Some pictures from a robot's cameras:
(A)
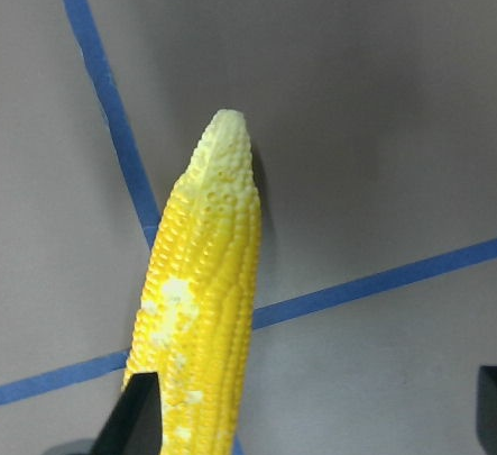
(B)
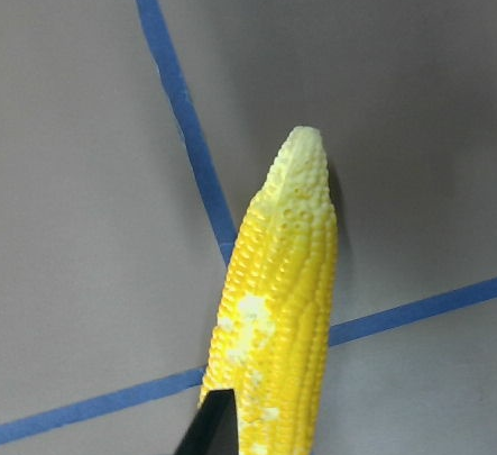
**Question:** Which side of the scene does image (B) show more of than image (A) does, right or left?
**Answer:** left

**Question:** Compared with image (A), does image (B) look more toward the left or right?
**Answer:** left

